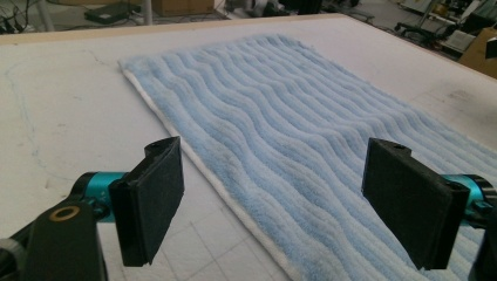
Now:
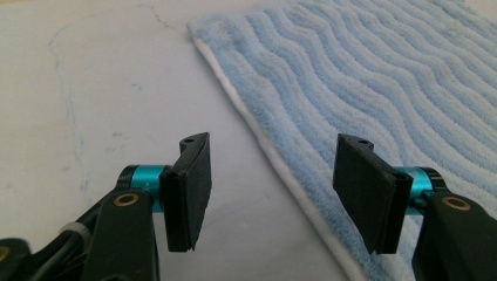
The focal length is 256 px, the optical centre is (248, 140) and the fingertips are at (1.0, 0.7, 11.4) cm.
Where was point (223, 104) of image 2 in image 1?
[141, 106]
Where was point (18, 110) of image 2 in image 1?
out of view
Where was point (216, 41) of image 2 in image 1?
[138, 71]
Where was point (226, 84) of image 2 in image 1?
[144, 95]
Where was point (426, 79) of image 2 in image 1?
[280, 90]
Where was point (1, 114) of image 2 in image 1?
out of view
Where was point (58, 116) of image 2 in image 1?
[13, 115]
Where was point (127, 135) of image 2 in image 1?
[69, 125]
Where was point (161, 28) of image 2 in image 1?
[98, 65]
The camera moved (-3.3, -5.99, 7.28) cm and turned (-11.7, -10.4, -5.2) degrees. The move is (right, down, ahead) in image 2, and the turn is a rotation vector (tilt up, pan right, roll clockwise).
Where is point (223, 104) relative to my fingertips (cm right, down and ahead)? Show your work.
Match in image 1: (141, 106)
Lens distortion: small
Corrected for the turn = (141, 106) rotated by (11.7, 10.4, 5.2) degrees = (194, 46)
Shift in y = 46 - 104 = -58 px
Pixels from centre = 46 - 140 = -94 px
Depth = (focal length * move down - pixels from centre * move ahead) / shift = (256 * (-5.99) - (-94) * 7.28) / (-58) = (-1533.44 - (-684.32)) / (-58) = -849.12 / (-58) = 14.6 cm
Right of the camera = (x - centre x) * depth / focal length = (223 - 248) * 14.6 / 256 = -1.4 cm
Down from the camera = (y - centre y) * depth / focal length = (104 - 140) * 14.6 / 256 = -2.1 cm
From the fingertips = (right, down, depth) - fingertips = (-1.4, -2.1, 14.6) - (1.0, 0.7, 11.4) = (-2.4, -2.8, 3.2) cm
Would the fingertips close on that exact spot? no
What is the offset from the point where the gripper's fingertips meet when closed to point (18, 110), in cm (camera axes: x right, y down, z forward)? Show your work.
Match in image 1: out of view, so can't triangulate
Depth by eye ≈ 13.1 cm
Right of the camera ≈ -12.0 cm
Down from the camera ≈ -1.6 cm
From the fingertips = (right, down, depth) - fingertips = (-12.0, -1.6, 13.1) - (1.0, 0.7, 11.4) = (-13.0, -2.3, 1.7) cm
Would the fingertips close on that exact spot? no
